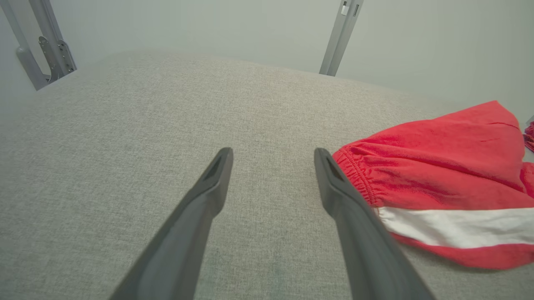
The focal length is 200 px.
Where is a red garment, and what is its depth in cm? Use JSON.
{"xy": [436, 171], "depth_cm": 17.5}
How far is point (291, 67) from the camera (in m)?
0.77
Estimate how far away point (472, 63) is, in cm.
73.2
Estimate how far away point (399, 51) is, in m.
0.72
